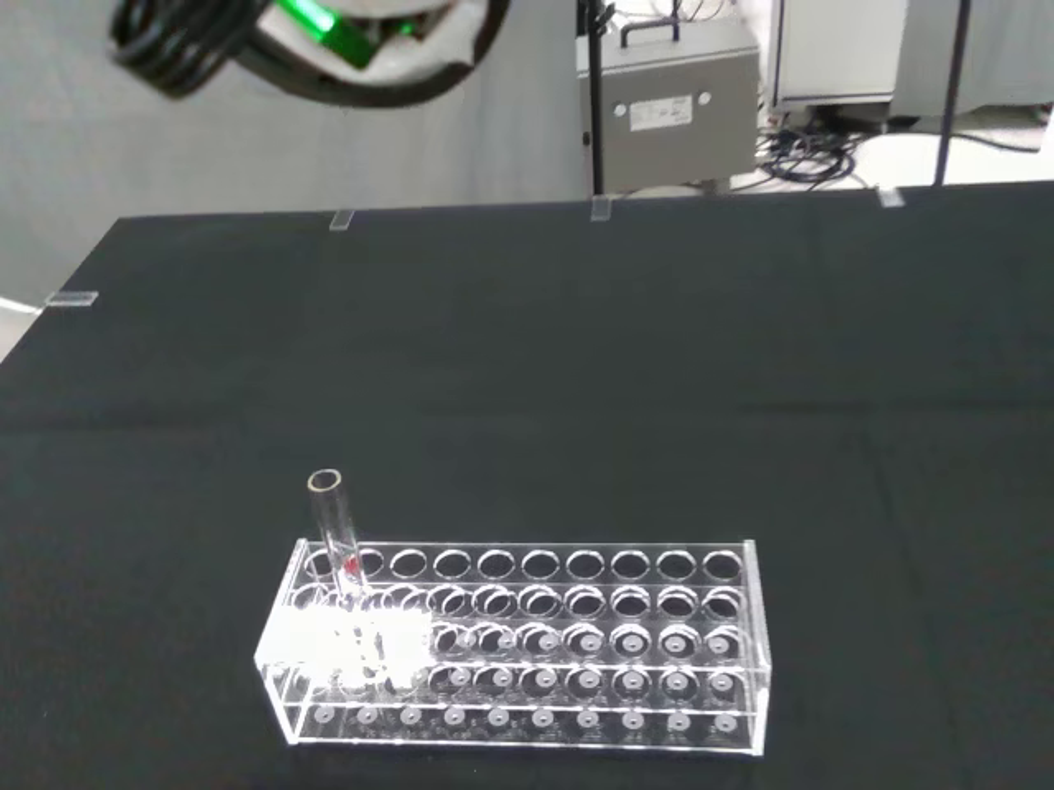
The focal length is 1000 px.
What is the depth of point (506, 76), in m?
1.52
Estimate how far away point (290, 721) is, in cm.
53.5
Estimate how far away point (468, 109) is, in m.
1.55
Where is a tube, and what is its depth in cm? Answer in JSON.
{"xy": [330, 524], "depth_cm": 49.2}
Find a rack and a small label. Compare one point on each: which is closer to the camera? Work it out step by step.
Rack: pixel (524, 645), depth ≈ 53.1 cm
Small label: pixel (667, 112), depth ≈ 202.8 cm
Compare the depths: 53.1 < 202.8
Closer to the camera: rack
